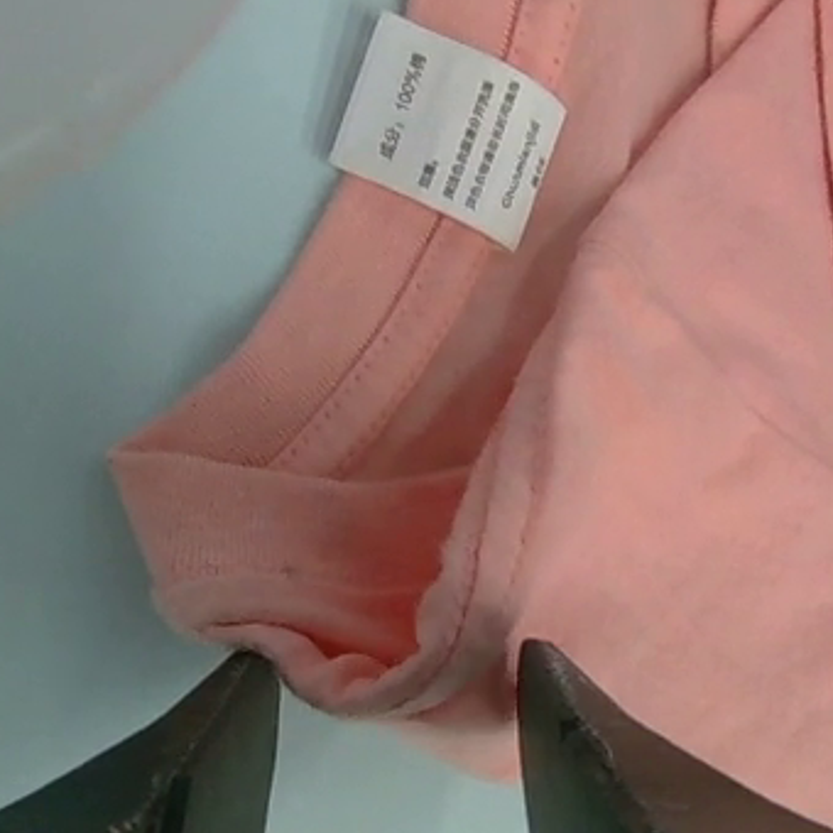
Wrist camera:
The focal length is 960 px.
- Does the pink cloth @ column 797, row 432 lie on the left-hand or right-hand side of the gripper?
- right
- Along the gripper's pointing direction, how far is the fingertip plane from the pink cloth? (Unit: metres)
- 0.063 m
